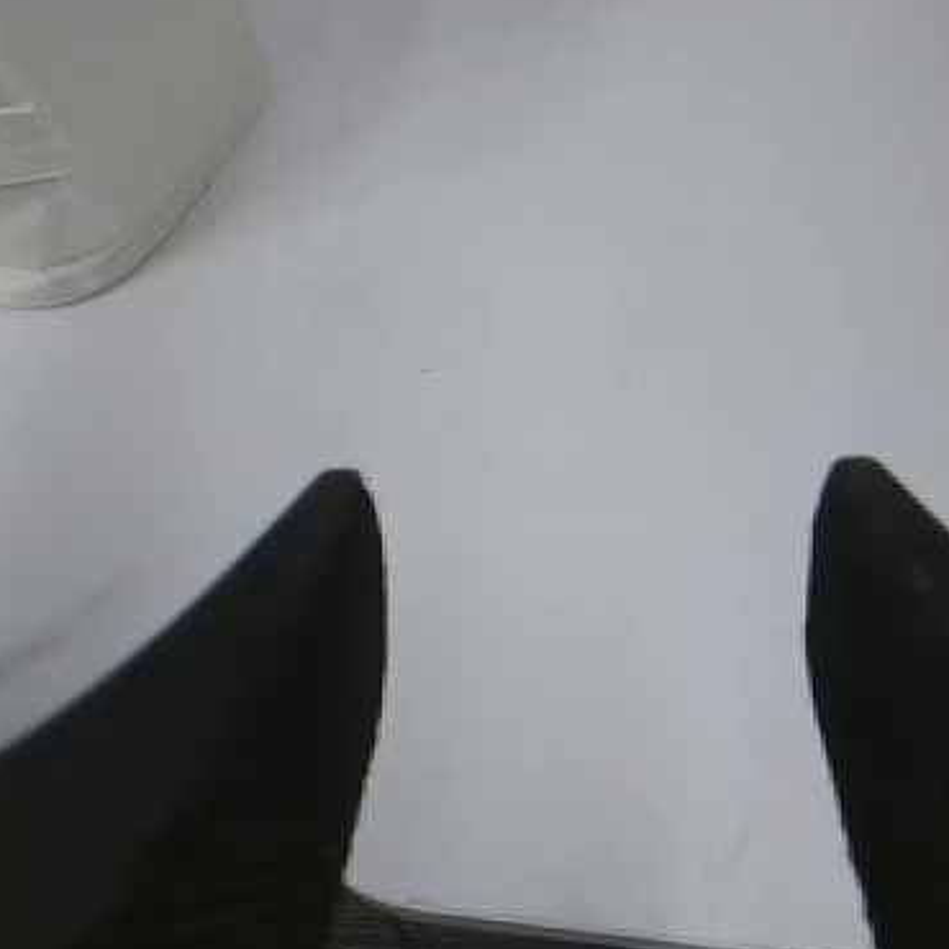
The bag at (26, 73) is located 27.4 centimeters from the end effector's fingertips.
